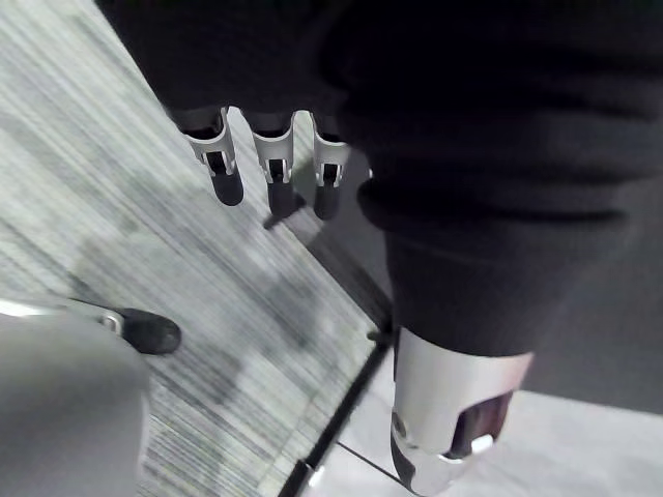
depth margin the surface at column 334, row 435 over the surface at column 155, row 210 ... 4.2 inches
depth margin the surface at column 384, row 303 over the surface at column 254, row 322 ... 6.3 inches
depth margin the surface at column 101, row 237 over the surface at column 363, row 199 ... 19.0 inches
